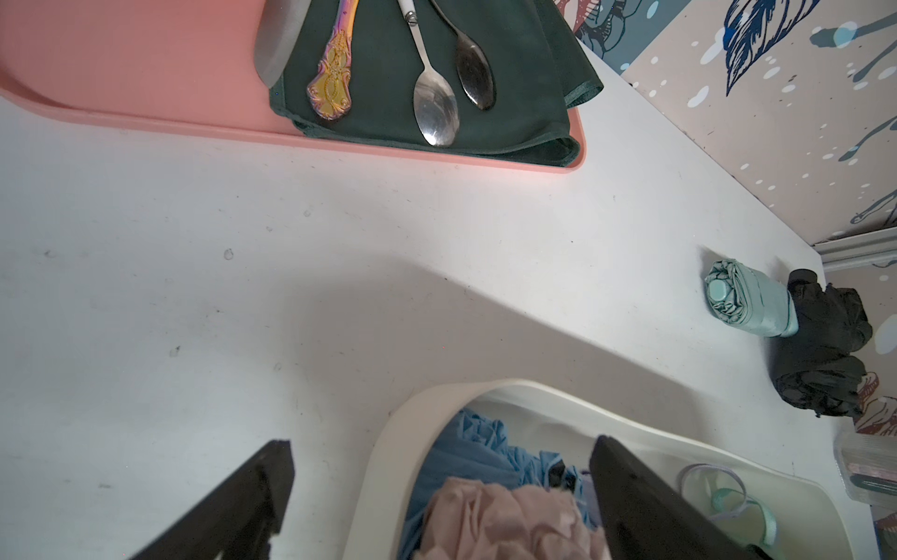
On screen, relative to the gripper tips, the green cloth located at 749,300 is higher.
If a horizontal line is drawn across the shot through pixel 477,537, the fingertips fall above it.
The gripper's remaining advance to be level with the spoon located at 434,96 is 197 mm.
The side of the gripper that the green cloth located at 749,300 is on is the right.
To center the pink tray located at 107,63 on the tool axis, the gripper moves 165 mm to the left and 105 mm up.
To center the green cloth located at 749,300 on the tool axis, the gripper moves 321 mm to the right and 83 mm down.
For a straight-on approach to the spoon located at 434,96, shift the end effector 6 mm to the left and 93 mm up.
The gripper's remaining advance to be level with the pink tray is 119 mm.
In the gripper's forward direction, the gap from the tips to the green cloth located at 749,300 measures 219 mm.
